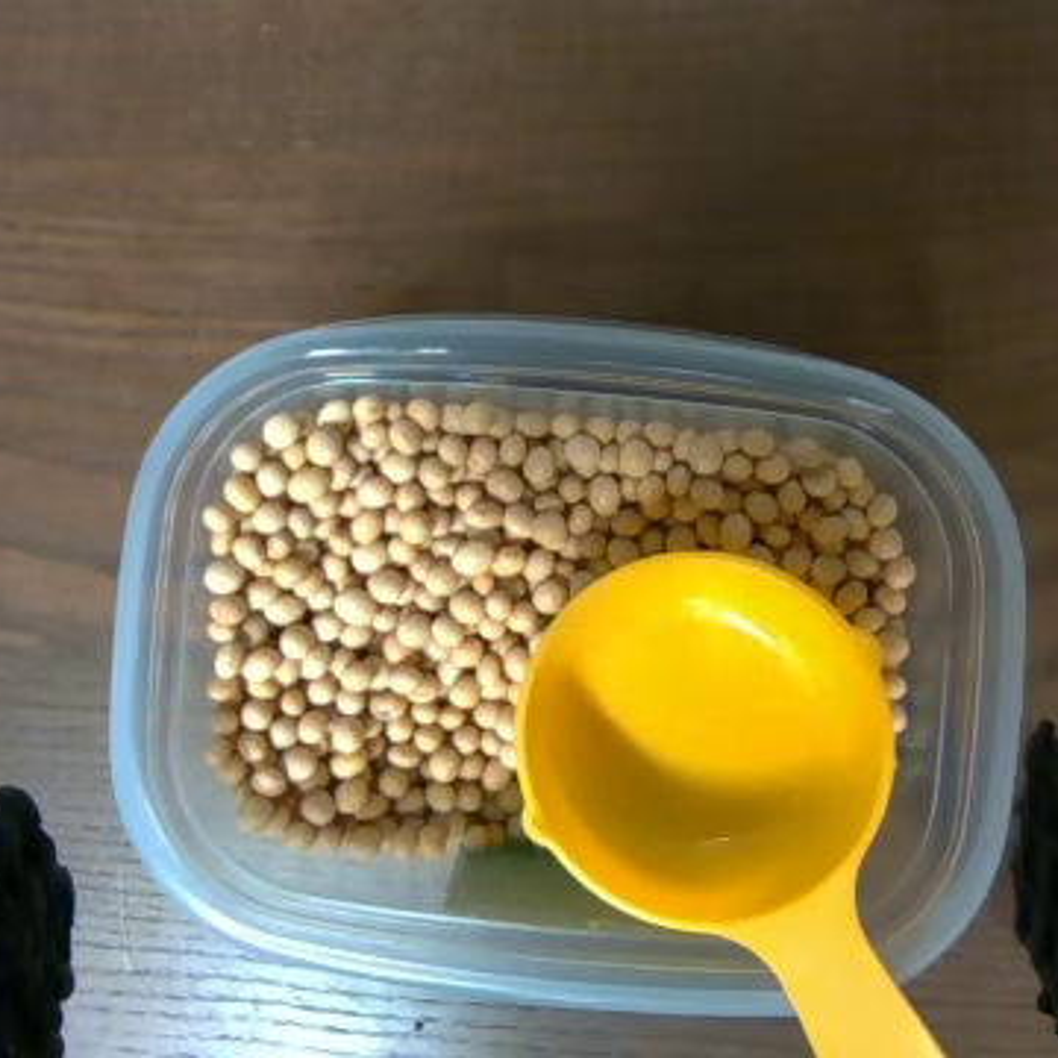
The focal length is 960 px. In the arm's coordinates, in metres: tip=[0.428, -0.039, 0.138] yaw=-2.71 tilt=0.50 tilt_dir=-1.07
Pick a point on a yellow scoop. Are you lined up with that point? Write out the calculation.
Yellow scoop: at (703, 709)
Where the gripper would land: (525, 747)
Gap right in the picture ≈ 0.032 m
Gap up in the picture ≈ 0.006 m
Picture right, in the arm's axes = (cos(yaw), sin(yaw)) = (cos(-2.71), sin(-2.71)) = (-0.908, -0.418)
Picture up, in the arm's axes = (-sin(yaw), cos(yaw)) = (0.418, -0.908)
Move = gap right × picture right + gap up × picture up = 0.032 × (-0.908, -0.418) + 0.006 × (0.418, -0.908) = (-0.027, -0.019) m
Target = tip + move = (0.428, -0.039) + (-0.027, -0.019) = (0.401, -0.058) m
Length of the move = √((-0.027)² + (-0.019)²) = 0.033 m
Lined up (within 0.02 m)? 0.033 ≥ 0.02, so no
